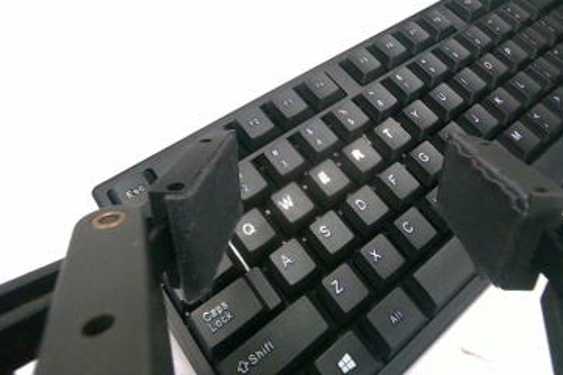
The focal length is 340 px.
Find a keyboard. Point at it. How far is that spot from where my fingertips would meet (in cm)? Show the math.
Where the fingertips would meet: at (332, 172), depth ≈ 10.8 cm
Keyboard: at (346, 285), depth ≈ 12.4 cm
Forward = object depth - fingertip depth = 12.4 - 10.8 = 1.6 cm
Right of the fingertips ≈ 0.6 cm
Down from the fingertips ≈ 4.0 cm
Distance = √(forward² + right² + down²) = √(1.6² + 0.6² + 4.0²) = 4.3 cm
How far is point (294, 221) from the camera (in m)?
0.13
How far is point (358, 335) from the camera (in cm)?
12.0
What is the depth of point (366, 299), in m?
0.12
